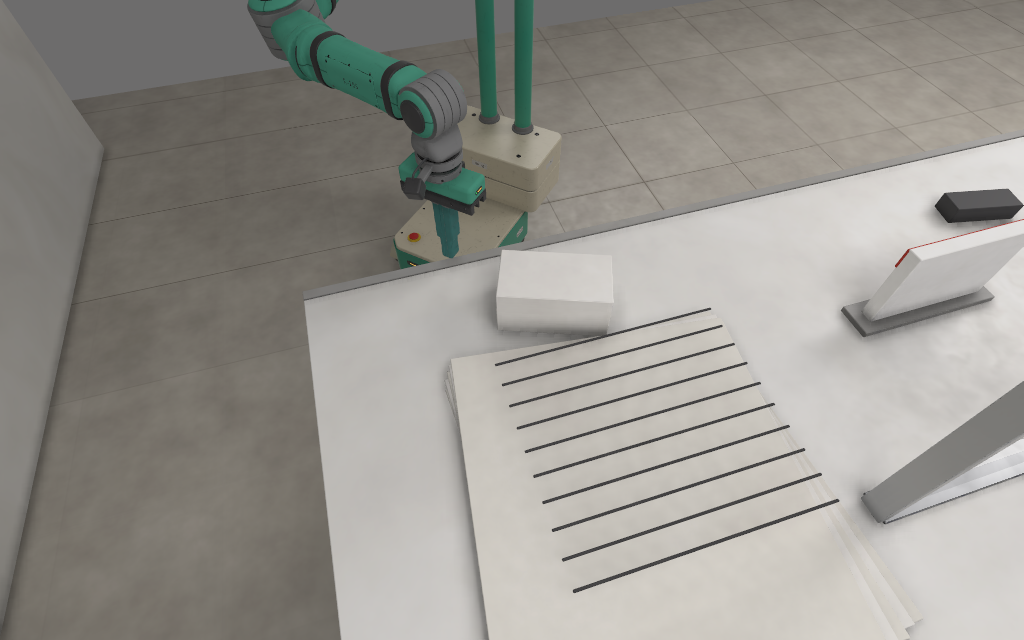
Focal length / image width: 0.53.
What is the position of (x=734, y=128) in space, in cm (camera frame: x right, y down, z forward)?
(109.2, -94.0, 275.4)

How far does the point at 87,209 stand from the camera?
238.9cm

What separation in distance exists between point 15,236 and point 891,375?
250.2cm

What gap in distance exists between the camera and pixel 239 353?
6.452 feet

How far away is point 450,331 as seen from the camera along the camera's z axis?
3.056ft

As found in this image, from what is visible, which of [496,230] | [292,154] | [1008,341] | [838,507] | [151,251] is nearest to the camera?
[838,507]

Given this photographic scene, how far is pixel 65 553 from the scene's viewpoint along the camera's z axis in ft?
5.13

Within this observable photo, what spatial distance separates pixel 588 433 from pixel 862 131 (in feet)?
9.09

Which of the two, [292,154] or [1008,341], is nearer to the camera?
[1008,341]

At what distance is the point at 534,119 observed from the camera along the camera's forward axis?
2.81 m

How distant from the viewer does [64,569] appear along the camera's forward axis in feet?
5.05

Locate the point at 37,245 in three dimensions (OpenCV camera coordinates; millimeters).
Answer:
(-1682, -264, 1990)

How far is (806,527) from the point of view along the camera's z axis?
72.2cm

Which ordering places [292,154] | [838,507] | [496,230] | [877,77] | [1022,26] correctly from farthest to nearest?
[1022,26], [877,77], [292,154], [496,230], [838,507]

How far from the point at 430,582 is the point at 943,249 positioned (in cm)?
85.6

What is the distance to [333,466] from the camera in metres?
0.79

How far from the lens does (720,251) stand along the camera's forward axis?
1.04 meters

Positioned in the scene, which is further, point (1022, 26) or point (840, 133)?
point (1022, 26)

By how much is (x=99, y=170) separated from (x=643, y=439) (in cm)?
287.1

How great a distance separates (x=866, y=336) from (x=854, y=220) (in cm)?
28.9

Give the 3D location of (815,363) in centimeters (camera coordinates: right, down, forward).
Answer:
(48.1, 6.9, 89.0)

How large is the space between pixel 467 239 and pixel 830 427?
139.7 cm

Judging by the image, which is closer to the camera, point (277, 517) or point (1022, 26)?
point (277, 517)
